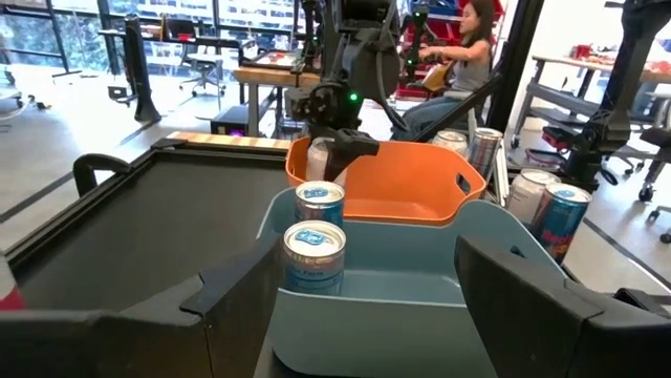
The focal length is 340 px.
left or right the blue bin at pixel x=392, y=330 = right
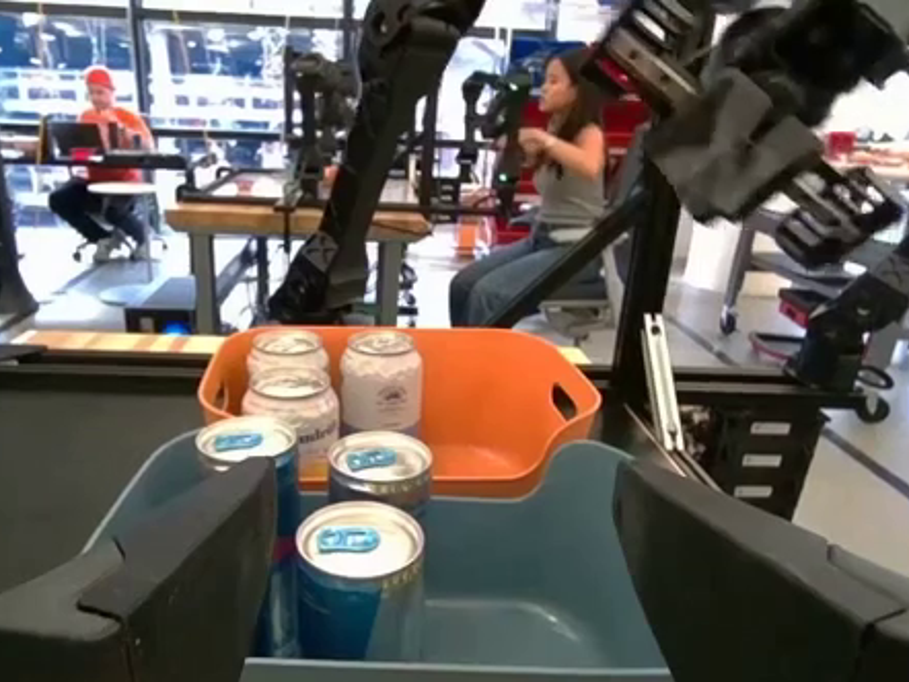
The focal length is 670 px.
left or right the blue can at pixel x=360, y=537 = left
